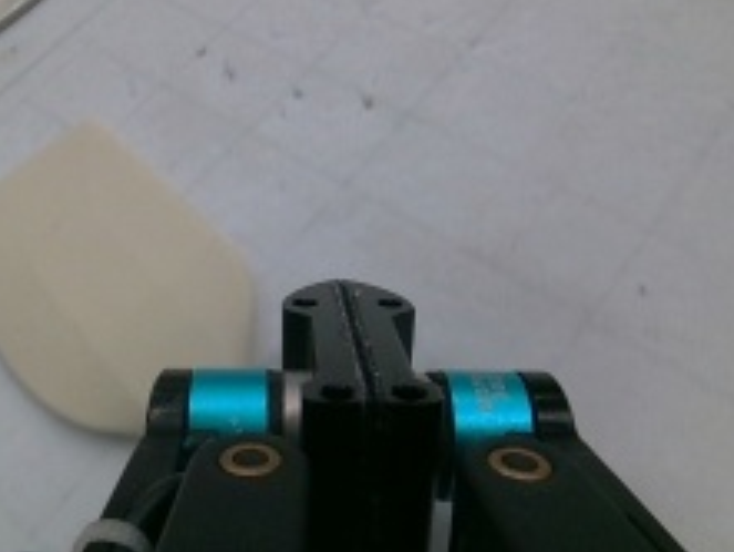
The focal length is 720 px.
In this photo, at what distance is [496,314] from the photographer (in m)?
0.12

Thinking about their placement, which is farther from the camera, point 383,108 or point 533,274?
point 383,108

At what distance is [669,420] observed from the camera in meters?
0.11

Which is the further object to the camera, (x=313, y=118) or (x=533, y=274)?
(x=313, y=118)

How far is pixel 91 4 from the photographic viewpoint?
16.4 cm

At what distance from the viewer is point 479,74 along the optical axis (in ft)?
0.48

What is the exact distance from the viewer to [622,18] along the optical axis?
15.3 centimetres

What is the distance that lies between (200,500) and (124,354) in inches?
2.46

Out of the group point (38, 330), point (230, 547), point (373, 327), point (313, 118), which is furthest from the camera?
point (313, 118)

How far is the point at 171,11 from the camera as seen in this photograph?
0.16 metres

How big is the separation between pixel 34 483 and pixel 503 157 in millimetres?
97

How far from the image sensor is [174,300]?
0.12 metres

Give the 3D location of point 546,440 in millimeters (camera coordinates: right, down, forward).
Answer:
(19, 17, 78)

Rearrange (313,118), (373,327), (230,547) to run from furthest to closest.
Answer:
(313,118) > (373,327) > (230,547)

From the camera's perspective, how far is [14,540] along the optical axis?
0.10 m

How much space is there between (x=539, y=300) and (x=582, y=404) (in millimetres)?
18

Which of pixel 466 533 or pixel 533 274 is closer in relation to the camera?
pixel 466 533

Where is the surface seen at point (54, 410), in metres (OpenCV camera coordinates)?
(-0.051, 0.022, 0.111)

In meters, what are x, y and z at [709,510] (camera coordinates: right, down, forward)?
(0.046, 0.032, 0.102)

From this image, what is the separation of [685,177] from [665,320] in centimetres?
2.9

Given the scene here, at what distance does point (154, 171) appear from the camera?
0.449 ft

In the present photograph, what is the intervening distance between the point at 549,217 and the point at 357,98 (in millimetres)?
44

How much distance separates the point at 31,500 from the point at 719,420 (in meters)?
0.10
